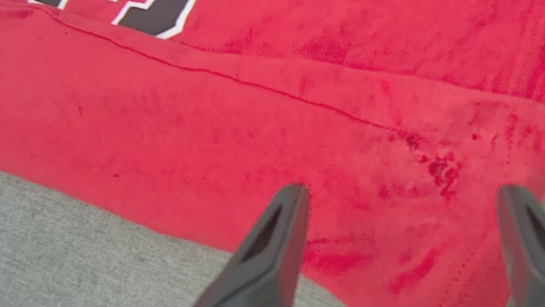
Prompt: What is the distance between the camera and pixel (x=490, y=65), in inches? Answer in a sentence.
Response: Pixel (x=490, y=65) is at a depth of 6.1 in.

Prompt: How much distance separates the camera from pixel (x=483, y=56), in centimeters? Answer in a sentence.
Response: The camera sees pixel (x=483, y=56) at a depth of 15.8 cm.

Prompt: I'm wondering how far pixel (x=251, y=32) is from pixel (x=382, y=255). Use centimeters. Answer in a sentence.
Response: The distance from pixel (x=382, y=255) to pixel (x=251, y=32) is 9.9 cm.

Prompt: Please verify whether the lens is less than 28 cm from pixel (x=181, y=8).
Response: Yes

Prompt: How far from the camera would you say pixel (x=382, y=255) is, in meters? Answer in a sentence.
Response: The distance from the camera to pixel (x=382, y=255) is 0.150 m.

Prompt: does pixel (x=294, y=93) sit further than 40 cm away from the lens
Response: No

